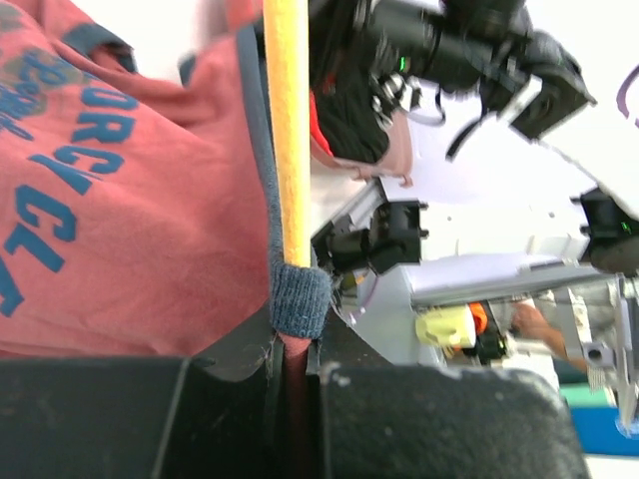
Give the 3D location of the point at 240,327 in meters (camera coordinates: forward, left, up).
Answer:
(0.095, 0.019, -0.020)

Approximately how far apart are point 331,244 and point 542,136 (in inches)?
12.44

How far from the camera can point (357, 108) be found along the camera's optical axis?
56.7 cm

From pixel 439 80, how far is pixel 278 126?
11.56 inches

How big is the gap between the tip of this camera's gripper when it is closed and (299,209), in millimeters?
69

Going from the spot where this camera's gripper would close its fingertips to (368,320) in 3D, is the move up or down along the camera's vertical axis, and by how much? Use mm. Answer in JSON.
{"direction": "down", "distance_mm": 115}

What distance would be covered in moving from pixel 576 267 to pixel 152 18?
0.810 m

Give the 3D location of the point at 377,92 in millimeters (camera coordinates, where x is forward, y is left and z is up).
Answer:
(612, -95, 237)

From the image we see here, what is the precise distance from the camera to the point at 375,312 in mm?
709

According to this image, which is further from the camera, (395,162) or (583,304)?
(583,304)

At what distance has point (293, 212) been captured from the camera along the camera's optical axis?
85 millimetres

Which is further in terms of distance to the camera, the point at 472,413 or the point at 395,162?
the point at 395,162

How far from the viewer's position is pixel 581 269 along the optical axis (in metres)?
0.742

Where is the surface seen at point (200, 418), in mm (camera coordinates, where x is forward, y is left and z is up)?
(37, 11, -17)

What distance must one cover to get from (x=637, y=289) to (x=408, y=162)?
0.425 metres

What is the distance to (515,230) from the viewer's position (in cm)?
47.9

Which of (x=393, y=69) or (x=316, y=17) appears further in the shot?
(x=393, y=69)

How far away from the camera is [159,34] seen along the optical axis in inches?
15.59

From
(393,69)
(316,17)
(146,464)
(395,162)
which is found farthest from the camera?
(395,162)

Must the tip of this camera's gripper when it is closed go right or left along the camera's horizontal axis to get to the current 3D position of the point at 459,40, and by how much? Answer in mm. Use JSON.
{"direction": "right", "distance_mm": 116}

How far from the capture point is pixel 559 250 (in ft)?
1.585

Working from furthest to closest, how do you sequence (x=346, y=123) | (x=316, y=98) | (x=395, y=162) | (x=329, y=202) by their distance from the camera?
(x=395, y=162) > (x=329, y=202) > (x=346, y=123) > (x=316, y=98)

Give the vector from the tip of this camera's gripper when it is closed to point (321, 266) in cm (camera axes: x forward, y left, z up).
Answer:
(42.0, -1.2, -1.6)

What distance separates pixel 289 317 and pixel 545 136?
0.353 meters

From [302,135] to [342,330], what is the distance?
0.151 ft

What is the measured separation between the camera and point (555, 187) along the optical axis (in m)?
0.695

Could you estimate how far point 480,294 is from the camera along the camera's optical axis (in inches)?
32.50
